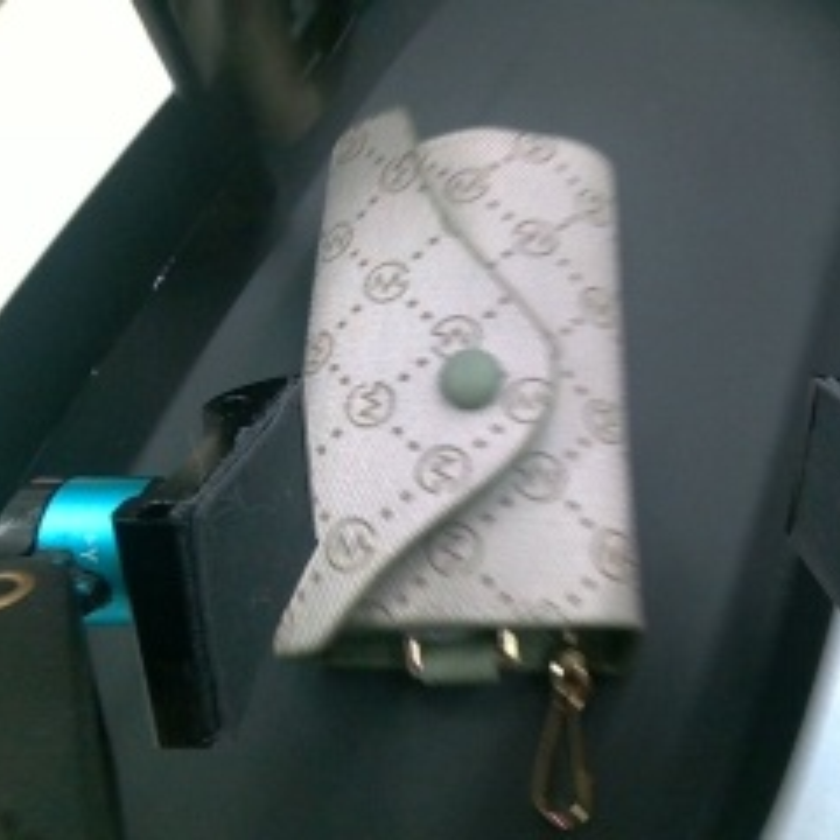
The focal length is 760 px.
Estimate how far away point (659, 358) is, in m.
0.17
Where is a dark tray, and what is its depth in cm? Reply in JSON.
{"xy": [768, 110], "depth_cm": 19.4}
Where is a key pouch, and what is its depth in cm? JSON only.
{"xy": [474, 568], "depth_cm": 12.5}
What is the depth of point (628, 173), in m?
0.19
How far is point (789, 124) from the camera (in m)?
0.19
